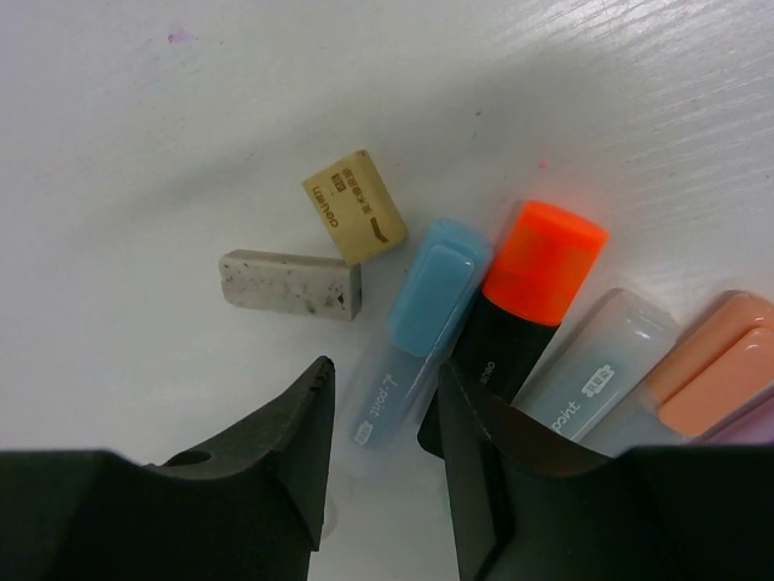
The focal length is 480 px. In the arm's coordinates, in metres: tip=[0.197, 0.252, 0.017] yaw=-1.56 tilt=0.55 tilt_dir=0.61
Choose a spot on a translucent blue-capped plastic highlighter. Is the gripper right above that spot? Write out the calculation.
Translucent blue-capped plastic highlighter: pixel (423, 297)
Spot straight below the gripper: (402, 344)
Gap right in the picture ≈ 0.007 m
Gap up in the picture ≈ 0.019 m
Picture right, in the arm's axes = (cos(yaw), sin(yaw)) = (cos(-1.56), sin(-1.56)) = (0.011, -1.000)
Picture up, in the arm's axes = (-sin(yaw), cos(yaw)) = (1.000, 0.011)
Move = gap right × picture right + gap up × picture up = 0.007 × (0.011, -1.000) + 0.019 × (1.000, 0.011) = (0.019, -0.007) m
Goal = tip + move = (0.197, 0.252) + (0.019, -0.007) = (0.216, 0.245) m
Distance to move = √(0.019² + (-0.007)²) = 0.02025 m
Lined up (within 0.02 m)? 0.02025 ≥ 0.02, so no
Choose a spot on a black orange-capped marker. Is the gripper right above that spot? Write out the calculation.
Black orange-capped marker: pixel (544, 260)
Spot straight below the gripper: (402, 344)
Gap right in the picture ≈ 0.042 m
Gap up in the picture ≈ 0.035 m
Picture right, in the arm's axes = (cos(yaw), sin(yaw)) = (cos(-1.56), sin(-1.56)) = (0.011, -1.000)
Picture up, in the arm's axes = (-sin(yaw), cos(yaw)) = (1.000, 0.011)
Move = gap right × picture right + gap up × picture up = 0.042 × (0.011, -1.000) + 0.035 × (1.000, 0.011) = (0.035, -0.042) m
Goal = tip + move = (0.197, 0.252) + (0.035, -0.042) = (0.232, 0.210) m
Distance to move = √(0.035² + (-0.042)²) = 0.055 m
Lined up (within 0.02 m)? 0.055 ≥ 0.02, so no
